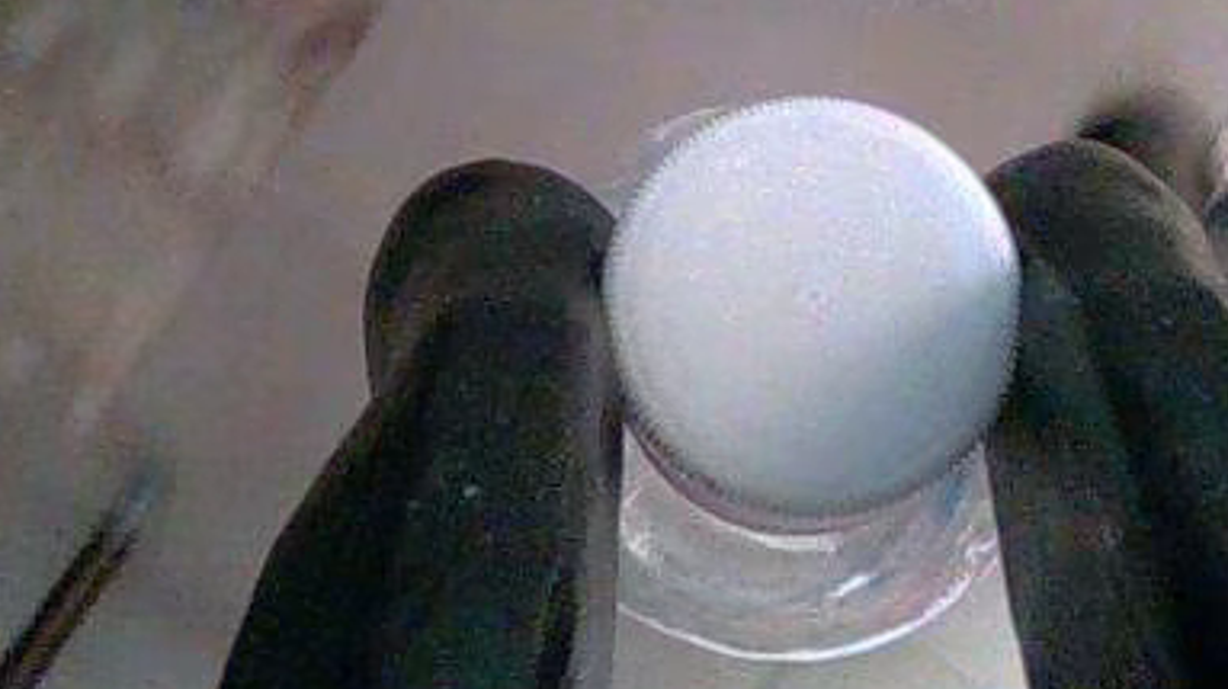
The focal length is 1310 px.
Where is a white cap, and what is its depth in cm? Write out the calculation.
Location: (812, 264)
Edges: (766, 103), (867, 507)
Size in the image = sqrt((867 - 766)**2 + (507 - 103)**2) = 416 px
True size ~ 2.8 cm
Depth = focal length * true size / size in the image = 1310 * 2.8 / 416 = 8.8 cm
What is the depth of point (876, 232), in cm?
8.5
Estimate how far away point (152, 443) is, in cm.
68.5
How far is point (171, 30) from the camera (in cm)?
64.1
